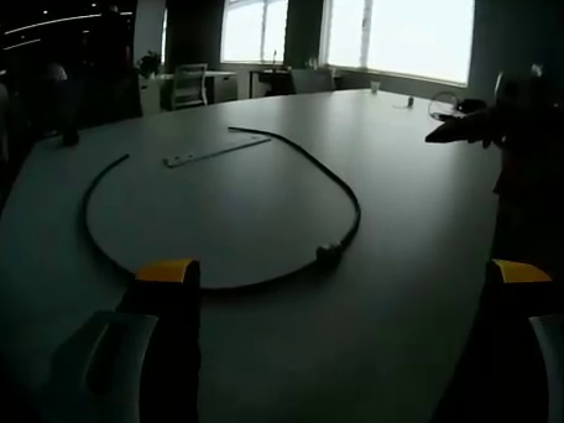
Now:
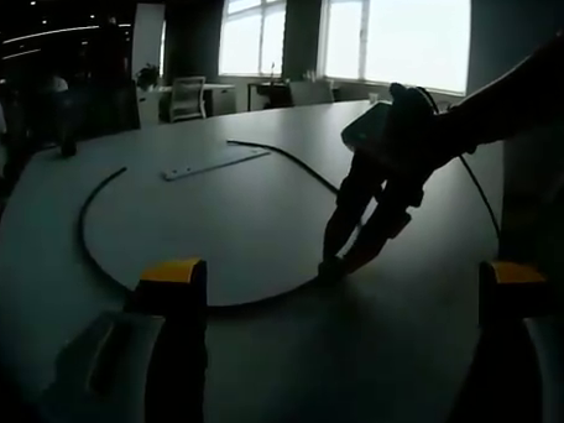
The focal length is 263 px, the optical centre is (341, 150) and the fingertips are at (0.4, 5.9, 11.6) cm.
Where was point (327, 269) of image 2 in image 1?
[324, 254]
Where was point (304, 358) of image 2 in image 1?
[298, 342]
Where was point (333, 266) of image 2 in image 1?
[330, 252]
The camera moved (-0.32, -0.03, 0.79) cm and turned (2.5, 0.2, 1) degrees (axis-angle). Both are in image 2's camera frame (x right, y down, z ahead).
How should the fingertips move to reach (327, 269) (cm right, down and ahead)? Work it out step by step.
Same point in image 1: (324, 254)
Lens distortion: small
Corrected for the turn = (324, 254) rotated by (-2.5, -0.2, -1) degrees = (325, 268)
Parallax in x = 325 - 327 = -2 px, too small to triangulate
Depth ~ 26.1 cm
Right of the camera ~ -1.6 cm
Down from the camera ~ 12.7 cm
From the fingertips = (right, down, depth) - fingertips = (-1.6, 12.7, 26.1) - (0.4, 5.9, 11.6) = (-2.0, 6.8, 14.5) cm
Between the fingers? no
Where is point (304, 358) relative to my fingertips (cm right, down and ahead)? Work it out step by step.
Same point in image 1: (298, 342)
Lens distortion: too large to triangulate
Depth ~ 16.6 cm
Right of the camera ~ -3.1 cm
Down from the camera ~ 17.2 cm
From the fingertips = (right, down, depth) - fingertips = (-3.1, 17.2, 16.6) - (0.4, 5.9, 11.6) = (-3.5, 11.3, 5.0) cm
Between the fingers? no
